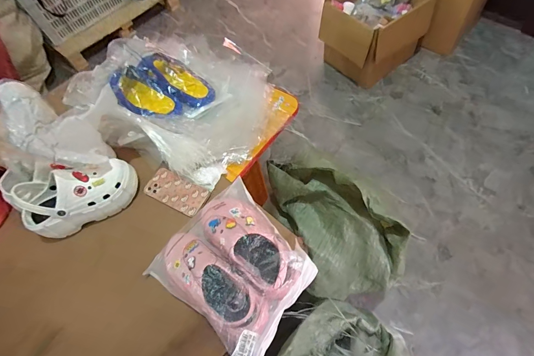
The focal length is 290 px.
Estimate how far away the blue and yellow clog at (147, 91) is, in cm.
75.7
